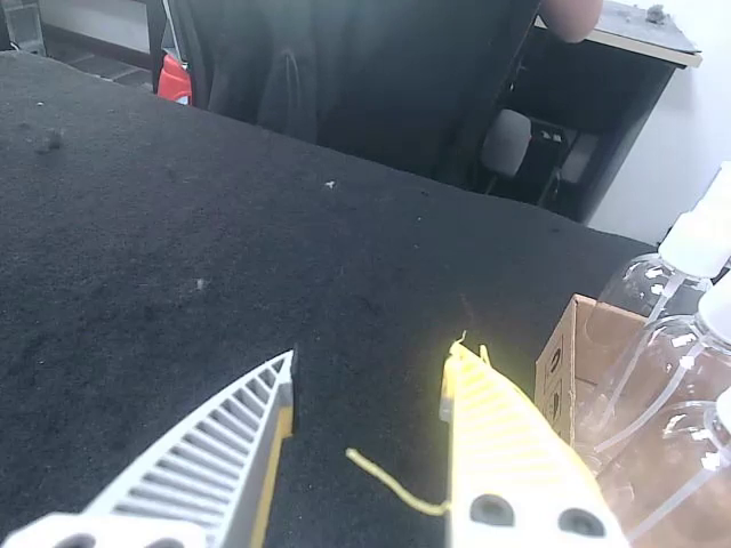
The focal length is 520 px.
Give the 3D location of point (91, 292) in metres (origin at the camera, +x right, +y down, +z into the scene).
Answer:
(-0.148, 0.014, 0.296)

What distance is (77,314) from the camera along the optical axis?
282 mm

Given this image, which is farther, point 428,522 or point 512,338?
point 512,338

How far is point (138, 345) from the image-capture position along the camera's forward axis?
27.3 centimetres

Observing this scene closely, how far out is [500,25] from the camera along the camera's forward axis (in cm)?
54.6

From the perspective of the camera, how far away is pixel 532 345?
0.318 m

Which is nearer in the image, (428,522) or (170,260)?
(428,522)

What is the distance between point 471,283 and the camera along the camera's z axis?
35.5 cm

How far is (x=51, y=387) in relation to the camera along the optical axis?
0.245 metres

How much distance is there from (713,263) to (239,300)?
23.2 cm

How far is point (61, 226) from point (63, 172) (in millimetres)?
68

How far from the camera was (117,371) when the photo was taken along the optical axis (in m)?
0.257

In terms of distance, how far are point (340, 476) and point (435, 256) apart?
0.608 feet

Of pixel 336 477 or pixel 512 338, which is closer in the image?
pixel 336 477

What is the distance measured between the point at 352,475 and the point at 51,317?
0.584ft

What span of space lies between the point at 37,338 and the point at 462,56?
0.490 meters

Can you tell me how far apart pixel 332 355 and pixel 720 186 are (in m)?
0.191

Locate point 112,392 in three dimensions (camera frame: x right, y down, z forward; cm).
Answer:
(-11.4, 5.9, 24.8)

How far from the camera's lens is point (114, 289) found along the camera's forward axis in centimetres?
30.1

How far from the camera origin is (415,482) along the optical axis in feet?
0.777

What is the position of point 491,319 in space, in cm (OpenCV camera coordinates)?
(8.8, 3.2, 33.1)
